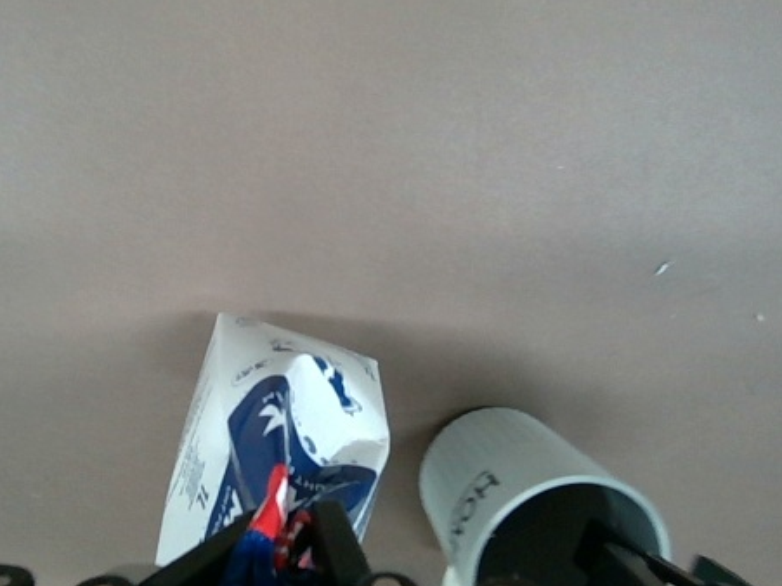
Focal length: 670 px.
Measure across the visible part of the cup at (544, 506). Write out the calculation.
Physical size ~ 10.4 cm
Edge pixels: (423, 505), (654, 508)
Apparent size = sqrt((654 - 423)**2 + (508 - 505)**2) = 231 px
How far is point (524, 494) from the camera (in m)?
0.263
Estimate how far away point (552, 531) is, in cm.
30.0
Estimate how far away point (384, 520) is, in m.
0.351
